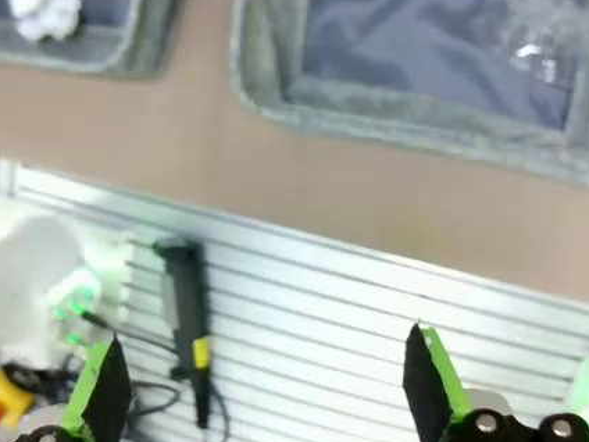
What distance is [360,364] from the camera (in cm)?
59.5

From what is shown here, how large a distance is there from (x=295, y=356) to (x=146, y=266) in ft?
0.70

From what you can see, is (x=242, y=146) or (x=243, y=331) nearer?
(x=242, y=146)

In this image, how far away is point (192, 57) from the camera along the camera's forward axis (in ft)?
1.30

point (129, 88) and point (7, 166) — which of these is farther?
point (7, 166)

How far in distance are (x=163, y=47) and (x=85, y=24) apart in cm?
8.7

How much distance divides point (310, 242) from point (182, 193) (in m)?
0.19

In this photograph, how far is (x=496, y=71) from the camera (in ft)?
1.16

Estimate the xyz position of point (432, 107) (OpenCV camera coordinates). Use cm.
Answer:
(10.5, -8.4, 36.8)

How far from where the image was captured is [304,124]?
315 millimetres

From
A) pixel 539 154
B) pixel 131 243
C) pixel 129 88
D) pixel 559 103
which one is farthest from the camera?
pixel 131 243

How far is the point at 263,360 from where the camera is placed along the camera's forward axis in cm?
61.8

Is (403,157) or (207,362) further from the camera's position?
(207,362)

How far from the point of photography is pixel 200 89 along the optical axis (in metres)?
0.40

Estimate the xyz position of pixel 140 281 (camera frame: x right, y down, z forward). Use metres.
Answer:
(-0.189, 0.076, 0.608)

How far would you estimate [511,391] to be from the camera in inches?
22.42

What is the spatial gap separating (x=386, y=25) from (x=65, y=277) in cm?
46.6

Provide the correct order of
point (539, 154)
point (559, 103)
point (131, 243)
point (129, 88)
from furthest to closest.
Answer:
point (131, 243), point (129, 88), point (559, 103), point (539, 154)

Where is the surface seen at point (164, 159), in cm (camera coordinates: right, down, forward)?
(-11.0, -5.3, 42.1)

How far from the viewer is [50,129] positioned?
0.43 m

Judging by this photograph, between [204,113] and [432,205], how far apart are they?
197mm

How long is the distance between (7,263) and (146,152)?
243 mm

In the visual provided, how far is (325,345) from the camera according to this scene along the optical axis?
0.60 meters
